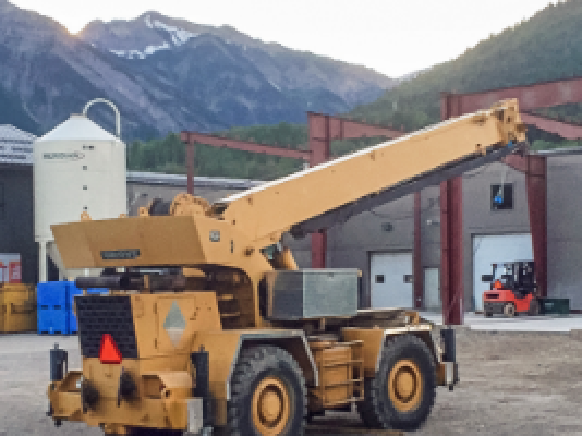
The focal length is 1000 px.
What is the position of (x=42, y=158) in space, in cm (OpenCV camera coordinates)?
(-875, -209, 3539)

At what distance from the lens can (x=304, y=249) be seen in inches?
1527

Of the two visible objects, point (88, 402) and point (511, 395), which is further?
point (511, 395)

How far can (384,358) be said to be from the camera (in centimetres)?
1129

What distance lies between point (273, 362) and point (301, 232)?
6.33 ft

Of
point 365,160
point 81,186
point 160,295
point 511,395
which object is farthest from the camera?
point 81,186

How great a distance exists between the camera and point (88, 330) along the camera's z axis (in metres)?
9.85

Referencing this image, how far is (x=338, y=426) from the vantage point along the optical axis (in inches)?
467

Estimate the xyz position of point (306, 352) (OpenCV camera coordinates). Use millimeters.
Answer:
(161, 1407, 10380)

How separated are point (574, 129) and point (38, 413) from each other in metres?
18.3

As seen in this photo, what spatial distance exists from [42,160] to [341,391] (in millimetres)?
26556

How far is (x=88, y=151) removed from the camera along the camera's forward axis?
35.4m

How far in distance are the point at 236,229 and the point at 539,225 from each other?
1071 inches

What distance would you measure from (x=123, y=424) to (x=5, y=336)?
882 inches

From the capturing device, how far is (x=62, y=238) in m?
10.7

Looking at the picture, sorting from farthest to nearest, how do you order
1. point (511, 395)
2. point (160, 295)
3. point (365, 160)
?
1. point (511, 395)
2. point (365, 160)
3. point (160, 295)

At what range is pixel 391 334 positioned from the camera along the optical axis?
11430 millimetres

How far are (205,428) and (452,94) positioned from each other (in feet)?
54.0

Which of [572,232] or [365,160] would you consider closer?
[365,160]

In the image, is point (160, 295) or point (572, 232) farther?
point (572, 232)

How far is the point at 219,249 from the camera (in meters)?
9.98

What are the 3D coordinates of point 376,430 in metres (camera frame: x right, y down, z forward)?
(0.98, 2.46, 11.39)

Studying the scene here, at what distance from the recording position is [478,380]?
16.7m
